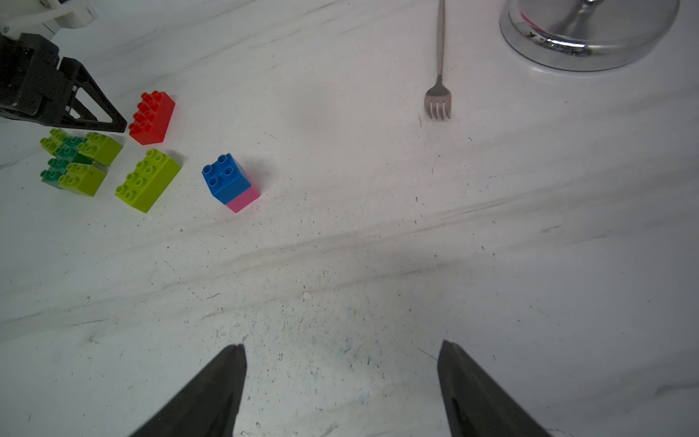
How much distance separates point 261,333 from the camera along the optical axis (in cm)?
21.0

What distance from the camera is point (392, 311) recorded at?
0.199 m

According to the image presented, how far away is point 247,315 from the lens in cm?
21.7

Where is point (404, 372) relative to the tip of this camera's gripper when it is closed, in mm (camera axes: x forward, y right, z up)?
(88, 47, -57)

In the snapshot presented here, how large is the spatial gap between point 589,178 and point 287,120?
30.3cm

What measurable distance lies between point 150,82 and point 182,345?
0.367 metres

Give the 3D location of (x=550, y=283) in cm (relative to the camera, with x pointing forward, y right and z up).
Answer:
(18.8, 16.2, -4.7)

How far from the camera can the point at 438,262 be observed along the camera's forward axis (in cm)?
20.8

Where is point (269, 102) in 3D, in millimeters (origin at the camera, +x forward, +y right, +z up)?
(313, -89, 138)

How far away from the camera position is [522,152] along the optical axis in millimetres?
231

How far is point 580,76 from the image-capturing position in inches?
9.88

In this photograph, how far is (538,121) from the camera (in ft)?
0.788

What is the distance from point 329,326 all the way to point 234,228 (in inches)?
5.26

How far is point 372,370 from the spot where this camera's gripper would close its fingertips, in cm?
11.0

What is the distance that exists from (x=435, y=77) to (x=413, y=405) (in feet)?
0.991

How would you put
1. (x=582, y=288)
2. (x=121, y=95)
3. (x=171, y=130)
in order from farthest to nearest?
(x=121, y=95) > (x=171, y=130) > (x=582, y=288)

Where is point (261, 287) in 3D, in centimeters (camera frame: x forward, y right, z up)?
(22.5, -7.2, -5.9)

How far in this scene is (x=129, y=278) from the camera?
25.1 centimetres

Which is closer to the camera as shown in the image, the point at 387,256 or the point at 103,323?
the point at 387,256

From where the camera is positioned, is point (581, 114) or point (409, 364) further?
point (581, 114)

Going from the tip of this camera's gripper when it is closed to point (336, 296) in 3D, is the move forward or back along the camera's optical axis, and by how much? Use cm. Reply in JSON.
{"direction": "forward", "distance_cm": 11.6}

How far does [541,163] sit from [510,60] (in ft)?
0.416

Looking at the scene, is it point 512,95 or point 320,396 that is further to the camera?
point 512,95

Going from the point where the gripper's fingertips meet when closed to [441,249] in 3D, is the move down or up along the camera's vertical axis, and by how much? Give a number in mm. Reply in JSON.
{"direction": "up", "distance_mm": 26}

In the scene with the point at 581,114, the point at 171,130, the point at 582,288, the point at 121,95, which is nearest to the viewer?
the point at 582,288

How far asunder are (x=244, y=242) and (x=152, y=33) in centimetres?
43.6

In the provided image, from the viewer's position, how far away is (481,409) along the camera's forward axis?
0.229 ft
